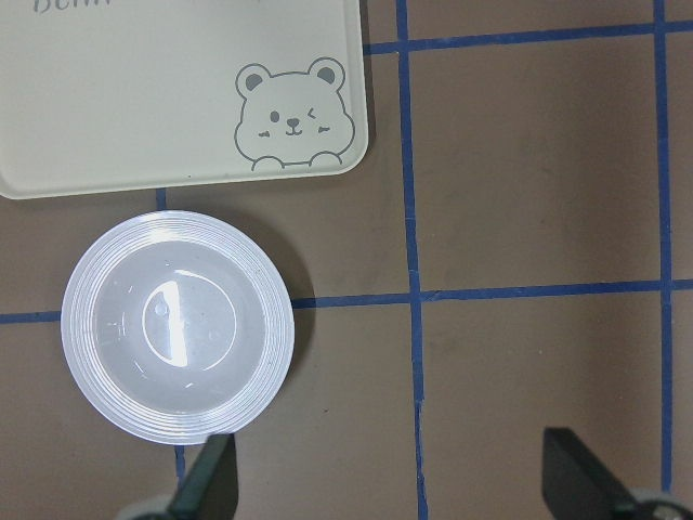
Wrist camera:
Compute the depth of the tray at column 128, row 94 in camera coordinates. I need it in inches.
19.4 inches
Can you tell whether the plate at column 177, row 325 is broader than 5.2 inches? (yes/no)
yes
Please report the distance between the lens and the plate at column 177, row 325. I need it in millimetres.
503 millimetres
